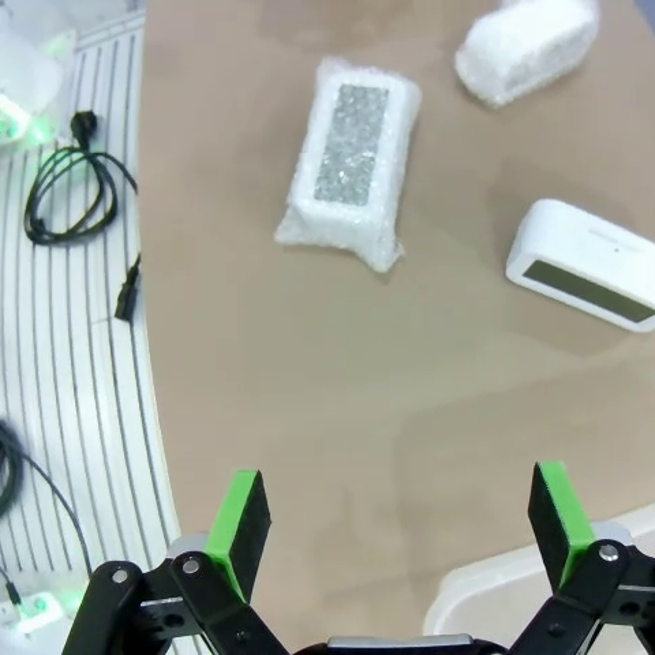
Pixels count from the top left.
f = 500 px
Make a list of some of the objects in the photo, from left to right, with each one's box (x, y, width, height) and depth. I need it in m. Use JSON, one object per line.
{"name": "coiled black cable", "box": [25, 112, 113, 134], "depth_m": 0.548}
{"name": "bubble wrapped package", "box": [274, 59, 148, 214], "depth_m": 0.360}
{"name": "bubble wrapped package", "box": [456, 0, 143, 108], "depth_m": 0.363}

